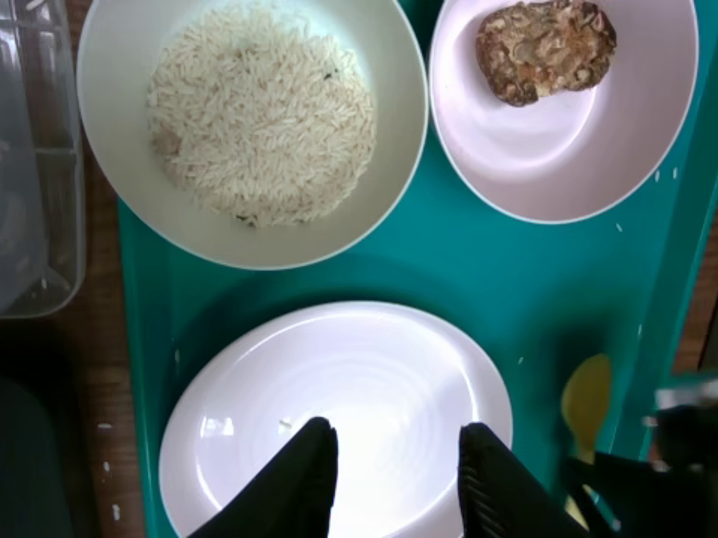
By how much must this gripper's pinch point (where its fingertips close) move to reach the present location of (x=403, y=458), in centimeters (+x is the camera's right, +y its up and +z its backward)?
(1.9, -7.8, -18.9)

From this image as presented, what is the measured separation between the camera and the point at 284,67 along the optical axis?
0.669 feet

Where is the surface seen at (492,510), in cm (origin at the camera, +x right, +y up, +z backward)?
(1.9, -3.5, -6.8)

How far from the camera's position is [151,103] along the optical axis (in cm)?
19.9

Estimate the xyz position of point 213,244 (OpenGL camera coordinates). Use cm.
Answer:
(-5.7, 1.0, -19.6)

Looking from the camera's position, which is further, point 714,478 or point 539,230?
point 539,230

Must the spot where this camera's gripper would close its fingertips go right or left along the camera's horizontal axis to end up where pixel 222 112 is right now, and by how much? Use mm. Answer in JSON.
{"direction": "left", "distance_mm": 62}

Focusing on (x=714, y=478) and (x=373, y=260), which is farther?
(x=373, y=260)

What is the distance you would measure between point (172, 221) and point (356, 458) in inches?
6.64

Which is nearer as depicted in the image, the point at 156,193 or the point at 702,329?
the point at 156,193

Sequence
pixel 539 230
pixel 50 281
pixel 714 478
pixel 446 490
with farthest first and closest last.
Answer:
pixel 446 490 > pixel 539 230 > pixel 50 281 > pixel 714 478

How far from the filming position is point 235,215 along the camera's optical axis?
0.212 meters

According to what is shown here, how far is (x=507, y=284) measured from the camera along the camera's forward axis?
26.4 centimetres

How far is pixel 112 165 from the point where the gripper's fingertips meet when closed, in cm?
14.2

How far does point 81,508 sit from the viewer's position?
244mm

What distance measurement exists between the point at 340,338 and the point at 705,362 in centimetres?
24.9

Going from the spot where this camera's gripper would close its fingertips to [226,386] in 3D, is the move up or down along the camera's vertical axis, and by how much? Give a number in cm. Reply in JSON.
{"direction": "down", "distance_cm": 2.3}

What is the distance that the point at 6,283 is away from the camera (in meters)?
0.219

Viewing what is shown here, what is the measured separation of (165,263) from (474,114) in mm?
160

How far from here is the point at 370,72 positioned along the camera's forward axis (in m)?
0.210

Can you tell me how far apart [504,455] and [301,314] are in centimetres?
16.1

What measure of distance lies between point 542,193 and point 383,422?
0.496ft

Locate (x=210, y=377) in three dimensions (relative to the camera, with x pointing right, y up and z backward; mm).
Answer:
(-68, -50, -231)

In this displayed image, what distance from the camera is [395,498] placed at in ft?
0.957

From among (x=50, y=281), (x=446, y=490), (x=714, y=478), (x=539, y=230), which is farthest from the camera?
(x=446, y=490)

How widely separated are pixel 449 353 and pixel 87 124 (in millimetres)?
189

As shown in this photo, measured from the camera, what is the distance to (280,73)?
7.98 inches
